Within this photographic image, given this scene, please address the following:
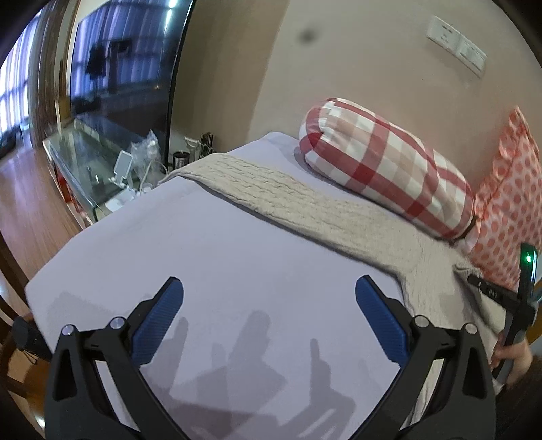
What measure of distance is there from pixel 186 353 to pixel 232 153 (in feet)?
1.047

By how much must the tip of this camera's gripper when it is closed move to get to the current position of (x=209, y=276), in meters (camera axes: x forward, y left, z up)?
(0.048, 0.054, -0.013)

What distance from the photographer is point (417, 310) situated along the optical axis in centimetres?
20.1

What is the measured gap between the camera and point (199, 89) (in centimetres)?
57.1

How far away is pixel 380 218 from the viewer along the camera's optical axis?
1.060 feet

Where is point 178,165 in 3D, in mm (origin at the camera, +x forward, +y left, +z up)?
(593, 286, 180)

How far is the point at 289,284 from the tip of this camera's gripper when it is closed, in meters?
0.074

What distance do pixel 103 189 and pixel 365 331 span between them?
0.777 m

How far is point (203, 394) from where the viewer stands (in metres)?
0.104

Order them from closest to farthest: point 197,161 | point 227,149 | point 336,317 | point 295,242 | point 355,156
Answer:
point 336,317, point 295,242, point 197,161, point 355,156, point 227,149

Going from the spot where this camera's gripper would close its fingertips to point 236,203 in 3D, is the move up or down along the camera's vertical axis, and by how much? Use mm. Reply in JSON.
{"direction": "up", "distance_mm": 58}

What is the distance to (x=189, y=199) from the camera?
0.789ft

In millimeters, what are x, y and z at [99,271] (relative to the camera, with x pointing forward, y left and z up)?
(138, 154, -44)

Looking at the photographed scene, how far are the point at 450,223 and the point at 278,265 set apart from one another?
0.387 metres

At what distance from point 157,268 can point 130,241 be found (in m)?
0.043

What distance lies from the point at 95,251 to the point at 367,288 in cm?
22.5

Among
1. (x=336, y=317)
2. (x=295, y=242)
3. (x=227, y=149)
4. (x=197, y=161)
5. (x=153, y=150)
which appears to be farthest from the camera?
(x=227, y=149)

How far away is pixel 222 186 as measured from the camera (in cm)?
26.1

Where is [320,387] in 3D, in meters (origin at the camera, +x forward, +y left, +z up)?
(0.128, -0.041, -0.135)

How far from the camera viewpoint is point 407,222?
356 mm

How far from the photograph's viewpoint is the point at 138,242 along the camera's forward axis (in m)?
0.176

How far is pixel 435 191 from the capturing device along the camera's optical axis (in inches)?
12.20

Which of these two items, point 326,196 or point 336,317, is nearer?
point 336,317

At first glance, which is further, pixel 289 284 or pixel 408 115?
pixel 408 115

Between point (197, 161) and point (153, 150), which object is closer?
point (197, 161)

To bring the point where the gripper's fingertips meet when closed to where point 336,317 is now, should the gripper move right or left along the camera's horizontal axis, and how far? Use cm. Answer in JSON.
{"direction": "right", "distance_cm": 6.5}

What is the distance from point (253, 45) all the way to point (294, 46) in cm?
12.2
